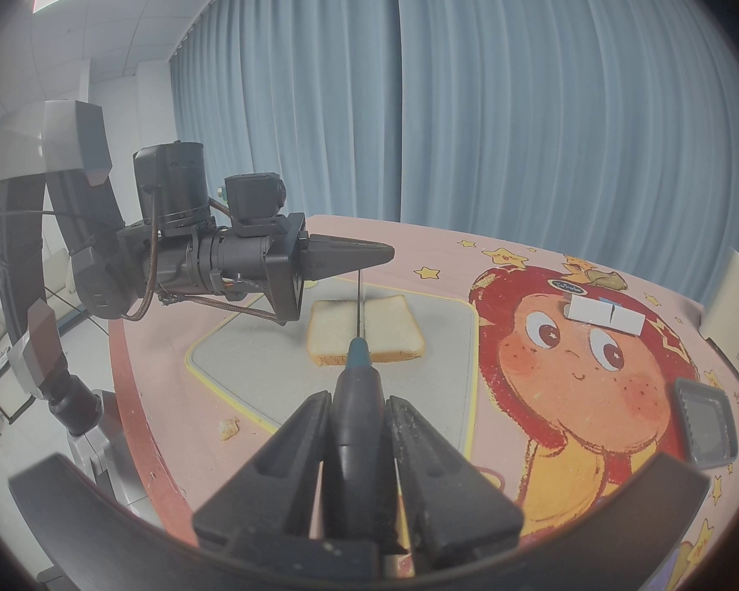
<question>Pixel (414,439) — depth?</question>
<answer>6.3 cm</answer>
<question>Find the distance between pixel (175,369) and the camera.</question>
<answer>16.5 cm</answer>
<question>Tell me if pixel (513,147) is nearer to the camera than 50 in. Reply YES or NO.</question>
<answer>YES</answer>
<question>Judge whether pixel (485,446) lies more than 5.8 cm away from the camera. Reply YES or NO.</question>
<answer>YES</answer>
